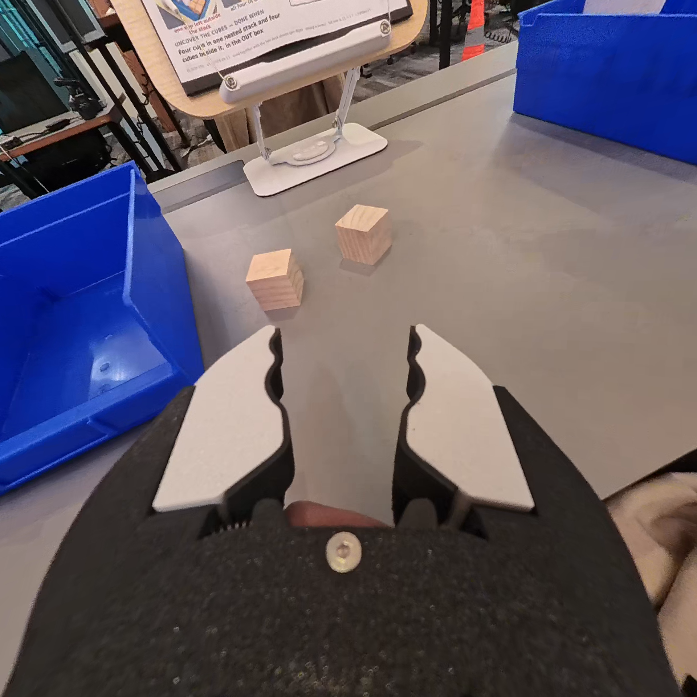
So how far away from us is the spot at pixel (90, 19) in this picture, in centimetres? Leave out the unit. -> 117.1
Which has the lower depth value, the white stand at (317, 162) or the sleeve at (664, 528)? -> sleeve
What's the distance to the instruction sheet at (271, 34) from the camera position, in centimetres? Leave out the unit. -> 32.2
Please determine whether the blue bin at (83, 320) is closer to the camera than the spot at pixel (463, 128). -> Yes
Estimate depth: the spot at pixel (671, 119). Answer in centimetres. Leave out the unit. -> 28.3
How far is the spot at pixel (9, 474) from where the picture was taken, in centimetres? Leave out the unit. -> 19.3
